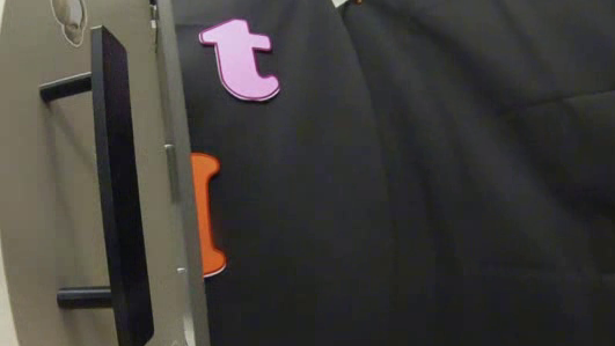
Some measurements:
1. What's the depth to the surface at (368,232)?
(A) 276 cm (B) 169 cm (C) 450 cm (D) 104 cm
D
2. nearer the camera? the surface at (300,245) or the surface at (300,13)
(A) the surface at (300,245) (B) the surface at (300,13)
A
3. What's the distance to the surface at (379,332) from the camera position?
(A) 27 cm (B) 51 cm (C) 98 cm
C
